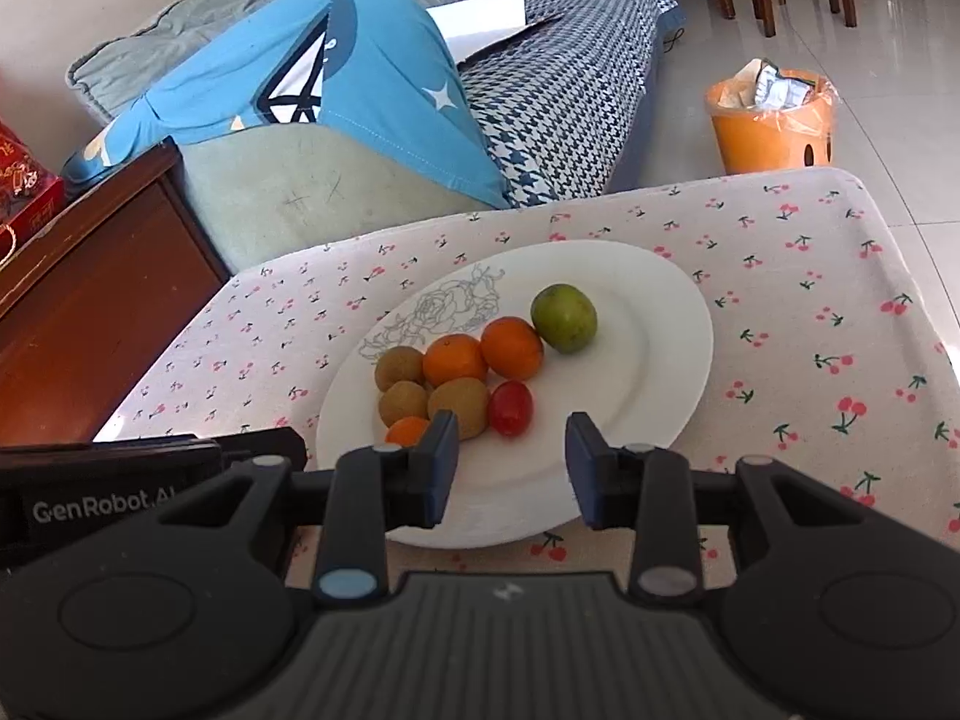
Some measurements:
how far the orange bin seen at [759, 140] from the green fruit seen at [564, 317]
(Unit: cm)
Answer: About 56.2cm.
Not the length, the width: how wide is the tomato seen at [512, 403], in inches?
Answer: I'd say 0.8in.
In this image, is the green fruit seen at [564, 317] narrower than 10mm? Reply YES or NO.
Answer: NO
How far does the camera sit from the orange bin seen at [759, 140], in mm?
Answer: Roughly 658mm.
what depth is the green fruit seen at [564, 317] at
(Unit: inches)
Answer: The camera is 9.8in from the green fruit seen at [564, 317].
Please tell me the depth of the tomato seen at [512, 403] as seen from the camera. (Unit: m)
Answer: 0.234m or so.
